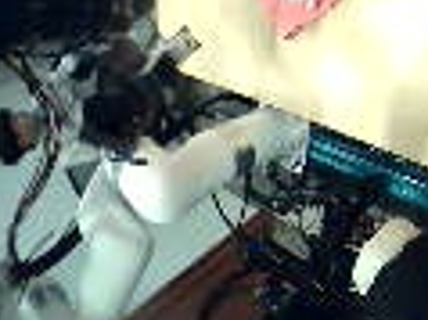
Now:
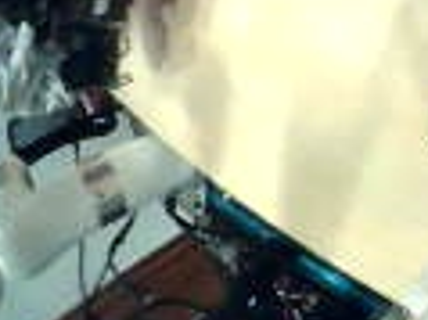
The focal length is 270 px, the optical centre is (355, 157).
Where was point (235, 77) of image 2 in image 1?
[359, 48]
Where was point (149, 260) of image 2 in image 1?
[209, 254]
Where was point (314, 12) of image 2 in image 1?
[416, 6]
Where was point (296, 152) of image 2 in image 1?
[406, 89]
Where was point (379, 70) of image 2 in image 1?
out of view
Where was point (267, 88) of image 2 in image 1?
[385, 52]
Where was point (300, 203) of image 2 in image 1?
[407, 124]
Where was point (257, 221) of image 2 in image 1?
[355, 162]
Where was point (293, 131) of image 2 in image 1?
[403, 76]
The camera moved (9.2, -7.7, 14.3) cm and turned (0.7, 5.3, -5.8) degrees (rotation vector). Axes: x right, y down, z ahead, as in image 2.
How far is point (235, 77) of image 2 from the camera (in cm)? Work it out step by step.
In image 1: (359, 48)
Lens distortion: too large to triangulate
Depth ~ 22.0 cm
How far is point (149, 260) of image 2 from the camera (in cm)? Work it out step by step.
In image 1: (209, 254)
Lens distortion: too large to triangulate
Depth ~ 128.6 cm
